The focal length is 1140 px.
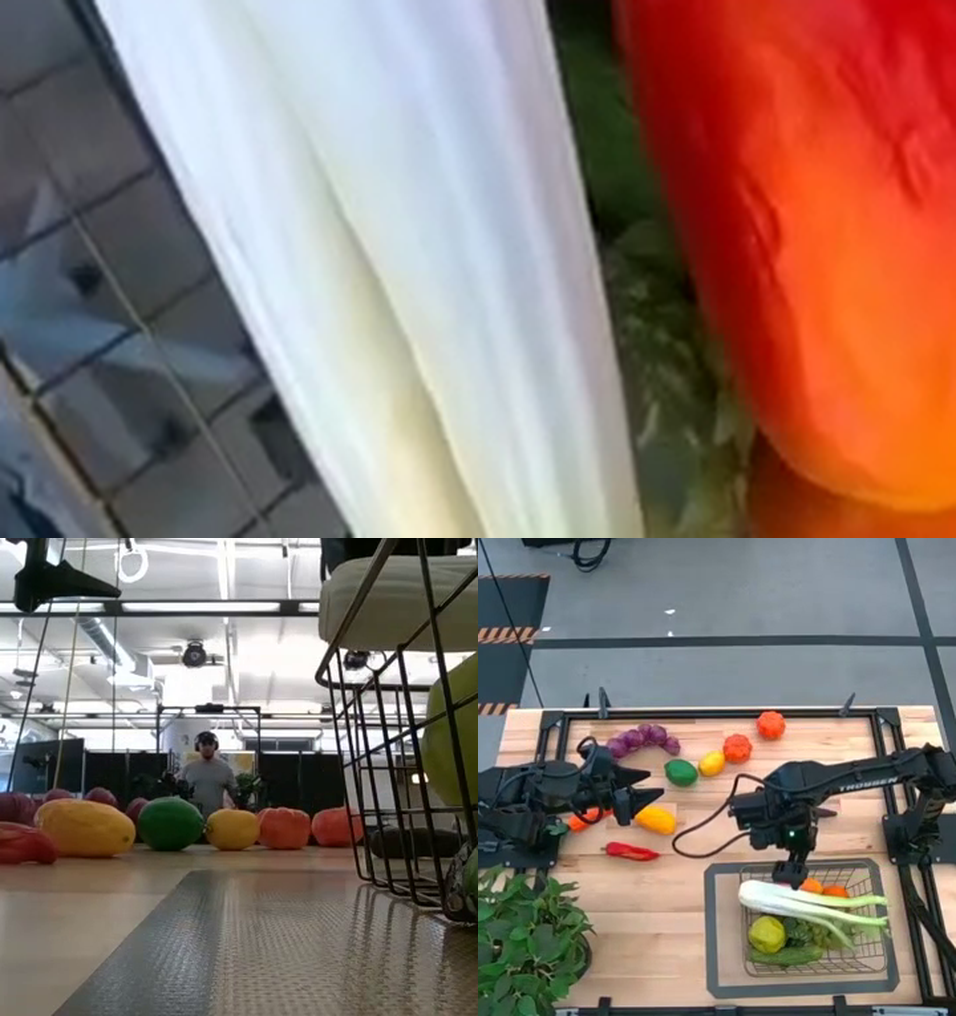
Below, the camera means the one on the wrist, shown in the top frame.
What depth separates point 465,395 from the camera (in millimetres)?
119

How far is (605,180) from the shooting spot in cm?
23.8

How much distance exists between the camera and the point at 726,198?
6.88 inches

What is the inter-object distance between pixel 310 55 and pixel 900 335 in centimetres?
10.6

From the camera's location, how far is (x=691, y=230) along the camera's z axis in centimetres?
18.5

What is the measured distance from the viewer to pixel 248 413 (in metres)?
0.416

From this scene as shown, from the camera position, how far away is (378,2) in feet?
0.341

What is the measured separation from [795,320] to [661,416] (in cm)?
3.9

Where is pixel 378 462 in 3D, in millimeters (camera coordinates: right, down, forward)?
(-11, 22, 126)

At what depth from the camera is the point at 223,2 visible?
0.354 feet

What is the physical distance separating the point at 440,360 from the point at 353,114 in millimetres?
27

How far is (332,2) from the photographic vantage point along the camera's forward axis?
0.104 meters

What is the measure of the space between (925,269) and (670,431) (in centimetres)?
5.8

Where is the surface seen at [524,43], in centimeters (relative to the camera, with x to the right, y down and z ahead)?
(0.5, -2.1, 11.0)

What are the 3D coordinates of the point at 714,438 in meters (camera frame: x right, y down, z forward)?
(0.045, 0.032, 0.210)

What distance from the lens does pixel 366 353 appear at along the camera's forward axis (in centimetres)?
12.2
